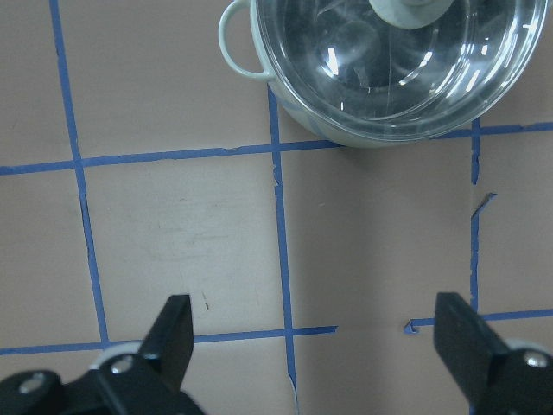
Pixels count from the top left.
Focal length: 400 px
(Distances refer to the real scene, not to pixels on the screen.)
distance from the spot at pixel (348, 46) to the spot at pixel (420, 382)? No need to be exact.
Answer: Around 43cm.
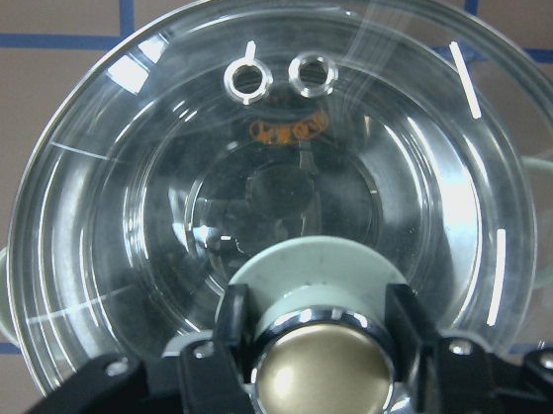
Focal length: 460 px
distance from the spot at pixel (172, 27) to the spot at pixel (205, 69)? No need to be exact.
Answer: Around 2cm.
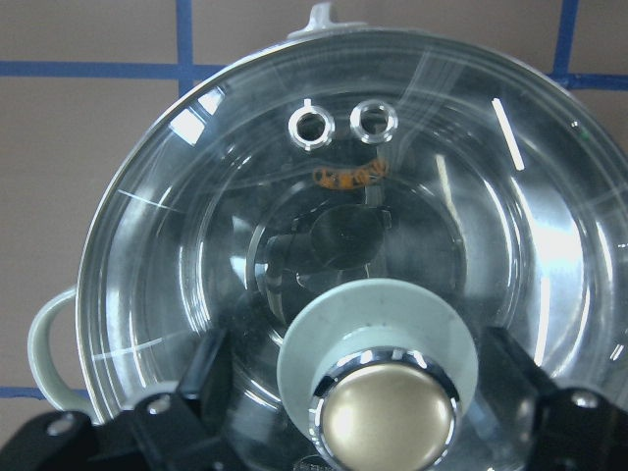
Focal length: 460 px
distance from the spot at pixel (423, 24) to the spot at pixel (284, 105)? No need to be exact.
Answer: Around 16cm.
